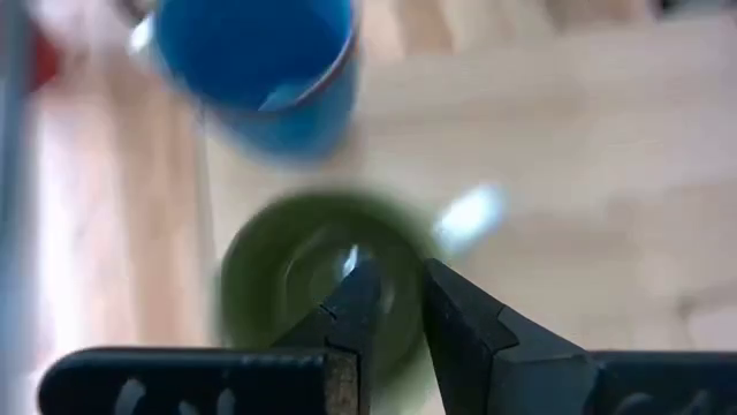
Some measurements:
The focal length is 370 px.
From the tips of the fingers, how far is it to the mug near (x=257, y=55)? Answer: 12.7 cm
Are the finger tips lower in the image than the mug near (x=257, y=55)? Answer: yes
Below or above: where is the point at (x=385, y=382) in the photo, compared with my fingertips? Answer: below
